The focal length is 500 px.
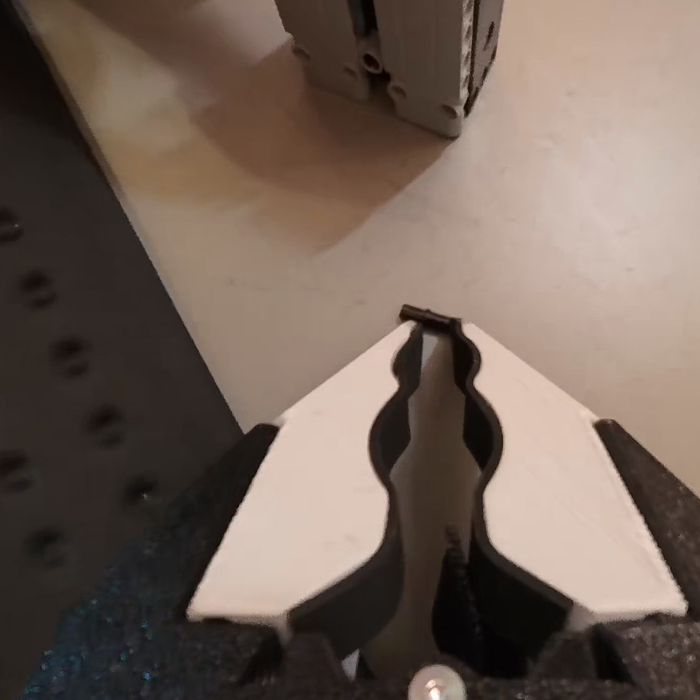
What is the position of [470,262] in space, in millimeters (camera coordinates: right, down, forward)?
(40, -27, 156)

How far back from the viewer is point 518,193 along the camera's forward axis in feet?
0.515

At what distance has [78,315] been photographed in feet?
0.506

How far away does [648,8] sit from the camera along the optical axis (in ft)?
0.523

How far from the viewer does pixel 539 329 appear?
0.486 feet

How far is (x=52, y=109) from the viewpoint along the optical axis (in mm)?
180

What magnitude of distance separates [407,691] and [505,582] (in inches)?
0.85

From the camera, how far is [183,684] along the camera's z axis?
0.058 m

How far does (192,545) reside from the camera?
0.076 m

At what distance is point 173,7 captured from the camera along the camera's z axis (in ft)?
0.623

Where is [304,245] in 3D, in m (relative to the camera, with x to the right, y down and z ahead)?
(-0.012, -0.032, 0.167)

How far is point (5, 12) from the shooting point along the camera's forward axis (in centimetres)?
18.9

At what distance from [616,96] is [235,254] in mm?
135

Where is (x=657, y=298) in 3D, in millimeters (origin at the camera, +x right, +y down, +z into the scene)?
(98, -16, 142)
